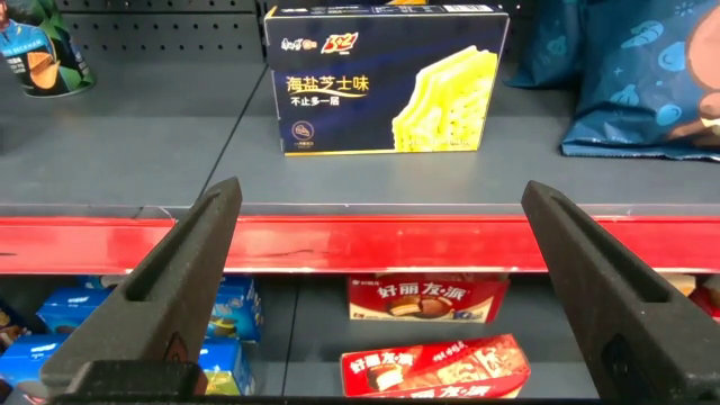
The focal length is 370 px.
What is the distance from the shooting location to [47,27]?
36.6cm

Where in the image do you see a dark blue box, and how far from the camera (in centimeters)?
(387, 82), 28.9 centimeters

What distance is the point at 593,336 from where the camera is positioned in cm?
8.8

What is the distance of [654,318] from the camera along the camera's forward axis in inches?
2.88

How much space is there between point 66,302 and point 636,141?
717 mm

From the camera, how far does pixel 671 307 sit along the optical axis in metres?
0.076

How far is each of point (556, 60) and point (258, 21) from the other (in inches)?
13.87

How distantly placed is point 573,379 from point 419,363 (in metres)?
0.281

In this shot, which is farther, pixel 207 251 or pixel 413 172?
pixel 413 172

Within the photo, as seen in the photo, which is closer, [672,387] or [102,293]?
[672,387]

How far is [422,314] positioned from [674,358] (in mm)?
621

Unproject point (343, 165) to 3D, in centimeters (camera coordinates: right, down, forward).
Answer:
(-1.2, -2.9, 29.6)

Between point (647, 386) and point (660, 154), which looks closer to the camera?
point (647, 386)

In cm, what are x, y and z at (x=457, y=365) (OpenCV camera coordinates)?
(13.2, 22.0, 50.2)

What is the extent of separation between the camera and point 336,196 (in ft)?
0.869

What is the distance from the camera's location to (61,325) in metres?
0.535

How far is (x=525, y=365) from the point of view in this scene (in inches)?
19.80

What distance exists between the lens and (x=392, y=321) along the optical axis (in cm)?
66.4
